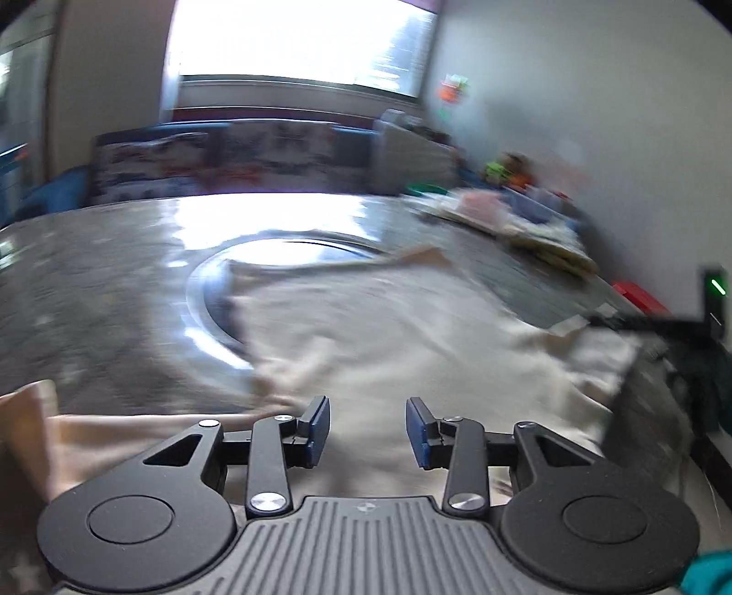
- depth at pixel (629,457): 8.7 inches
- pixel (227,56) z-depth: 72.2 inches
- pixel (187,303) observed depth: 11.4 inches
